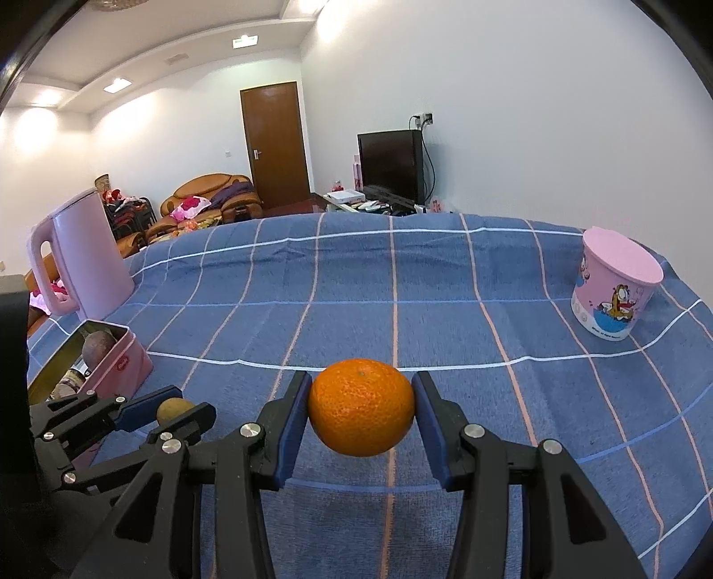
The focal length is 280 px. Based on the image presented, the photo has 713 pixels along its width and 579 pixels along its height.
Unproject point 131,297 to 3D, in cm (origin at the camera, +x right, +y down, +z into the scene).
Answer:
(-40.2, -1.6, 35.9)

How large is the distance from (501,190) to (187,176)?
4081 millimetres

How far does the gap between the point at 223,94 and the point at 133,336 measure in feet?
14.596

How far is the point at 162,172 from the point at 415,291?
14.596 feet

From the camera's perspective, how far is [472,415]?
0.158 metres

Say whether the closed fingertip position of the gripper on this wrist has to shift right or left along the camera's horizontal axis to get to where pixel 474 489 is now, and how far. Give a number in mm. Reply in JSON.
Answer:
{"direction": "right", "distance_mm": 26}

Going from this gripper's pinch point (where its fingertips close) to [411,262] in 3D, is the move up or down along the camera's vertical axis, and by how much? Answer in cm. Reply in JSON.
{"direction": "up", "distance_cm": 8.5}

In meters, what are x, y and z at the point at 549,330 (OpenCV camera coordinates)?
(0.181, 0.023, 0.215)

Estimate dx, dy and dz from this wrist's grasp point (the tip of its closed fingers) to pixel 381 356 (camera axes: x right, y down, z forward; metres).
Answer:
(0.017, 0.003, 0.085)

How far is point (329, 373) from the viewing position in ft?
0.362

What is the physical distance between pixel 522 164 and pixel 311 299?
109.4 cm

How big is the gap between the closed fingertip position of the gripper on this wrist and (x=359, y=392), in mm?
31

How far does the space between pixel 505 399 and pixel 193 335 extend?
0.975 ft

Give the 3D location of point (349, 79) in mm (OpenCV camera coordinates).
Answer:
(-90, -2110, 1889)

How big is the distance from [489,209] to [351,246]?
1125mm

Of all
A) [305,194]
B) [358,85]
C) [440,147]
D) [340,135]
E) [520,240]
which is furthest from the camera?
[305,194]

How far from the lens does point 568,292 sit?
253 mm

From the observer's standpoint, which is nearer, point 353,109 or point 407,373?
point 407,373

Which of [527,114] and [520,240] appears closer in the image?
[520,240]

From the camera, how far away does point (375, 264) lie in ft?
0.995

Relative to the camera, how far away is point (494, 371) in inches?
7.29

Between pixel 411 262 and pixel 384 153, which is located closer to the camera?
pixel 411 262

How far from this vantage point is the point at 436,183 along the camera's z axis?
145.3 cm

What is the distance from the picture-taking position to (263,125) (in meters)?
3.290

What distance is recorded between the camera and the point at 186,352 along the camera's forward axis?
234 mm

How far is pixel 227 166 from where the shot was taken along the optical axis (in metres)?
3.361

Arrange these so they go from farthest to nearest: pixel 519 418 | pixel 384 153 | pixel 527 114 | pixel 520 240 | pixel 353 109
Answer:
pixel 353 109 > pixel 384 153 > pixel 527 114 > pixel 520 240 > pixel 519 418
